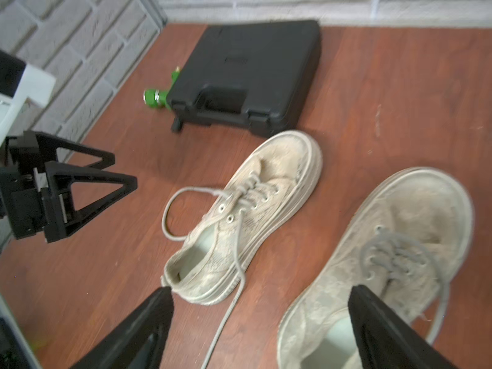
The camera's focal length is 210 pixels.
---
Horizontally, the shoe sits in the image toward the right.
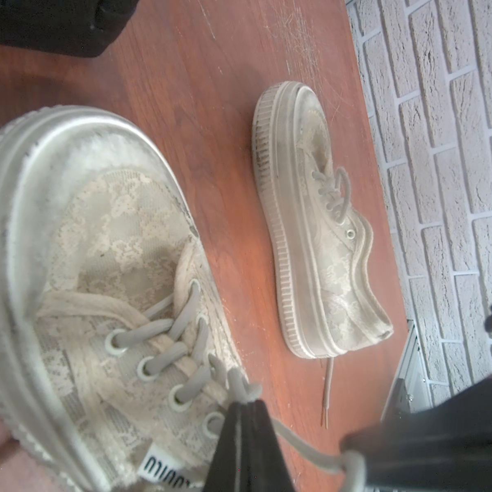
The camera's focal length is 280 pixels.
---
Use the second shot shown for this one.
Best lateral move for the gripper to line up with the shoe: right.
